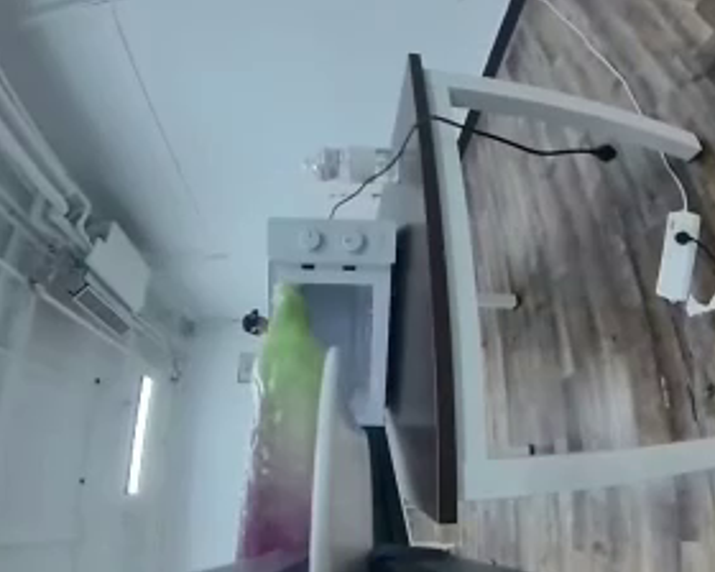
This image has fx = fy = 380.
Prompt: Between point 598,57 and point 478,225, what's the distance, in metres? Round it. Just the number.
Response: 1.25

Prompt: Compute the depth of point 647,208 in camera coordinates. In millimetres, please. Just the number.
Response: 983

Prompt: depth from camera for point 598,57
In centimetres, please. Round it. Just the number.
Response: 118

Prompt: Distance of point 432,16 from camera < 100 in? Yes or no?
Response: yes

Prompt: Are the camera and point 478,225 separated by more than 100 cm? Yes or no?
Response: yes

